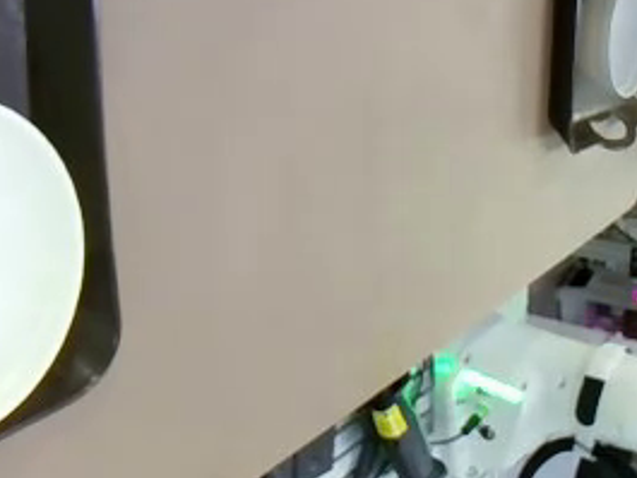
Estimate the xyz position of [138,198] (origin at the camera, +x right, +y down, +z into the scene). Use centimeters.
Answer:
(-9.5, -2.1, 45.2)

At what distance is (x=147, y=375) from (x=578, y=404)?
1.054m

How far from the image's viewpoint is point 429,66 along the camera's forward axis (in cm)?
69.4

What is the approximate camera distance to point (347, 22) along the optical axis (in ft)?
1.924

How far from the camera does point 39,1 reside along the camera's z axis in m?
0.339

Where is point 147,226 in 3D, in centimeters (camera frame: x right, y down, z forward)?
(-9.2, -0.7, 46.5)

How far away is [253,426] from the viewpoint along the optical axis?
1.963 feet

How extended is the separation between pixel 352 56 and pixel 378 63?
0.038 meters

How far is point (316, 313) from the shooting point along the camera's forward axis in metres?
0.641

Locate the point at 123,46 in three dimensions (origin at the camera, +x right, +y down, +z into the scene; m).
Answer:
(-0.096, -0.093, 0.412)

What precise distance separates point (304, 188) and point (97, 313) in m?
0.233

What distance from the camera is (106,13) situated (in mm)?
396

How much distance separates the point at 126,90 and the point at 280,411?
0.290 metres

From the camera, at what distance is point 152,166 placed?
1.495 ft

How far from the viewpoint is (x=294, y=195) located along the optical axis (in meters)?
0.585

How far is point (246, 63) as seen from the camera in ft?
1.645
